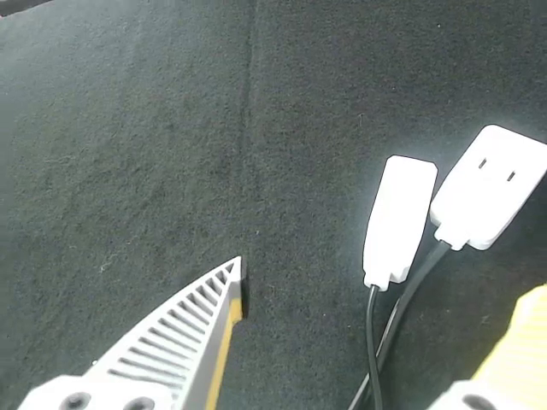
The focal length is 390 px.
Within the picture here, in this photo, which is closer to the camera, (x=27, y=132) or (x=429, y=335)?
(x=429, y=335)

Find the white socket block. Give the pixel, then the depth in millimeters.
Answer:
[489, 194], 165 millimeters

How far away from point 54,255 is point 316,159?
0.553 feet

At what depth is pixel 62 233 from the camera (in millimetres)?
245

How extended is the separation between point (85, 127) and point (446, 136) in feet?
0.802

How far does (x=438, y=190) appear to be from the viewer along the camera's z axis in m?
0.193

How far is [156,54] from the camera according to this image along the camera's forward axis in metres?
0.313

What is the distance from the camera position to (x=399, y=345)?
0.164 meters

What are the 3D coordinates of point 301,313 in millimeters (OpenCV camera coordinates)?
(17, 53, 181)

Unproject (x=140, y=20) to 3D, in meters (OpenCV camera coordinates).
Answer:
(-0.109, -0.158, 0.344)

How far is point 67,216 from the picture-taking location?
251 millimetres

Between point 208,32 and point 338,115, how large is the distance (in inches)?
5.58

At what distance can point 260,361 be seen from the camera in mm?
176

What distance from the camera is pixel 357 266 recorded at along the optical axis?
0.185 meters

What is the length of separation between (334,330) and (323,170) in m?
0.086

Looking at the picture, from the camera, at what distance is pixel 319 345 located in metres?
0.173

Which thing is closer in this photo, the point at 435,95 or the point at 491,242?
the point at 491,242

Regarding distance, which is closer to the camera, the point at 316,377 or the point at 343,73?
the point at 316,377
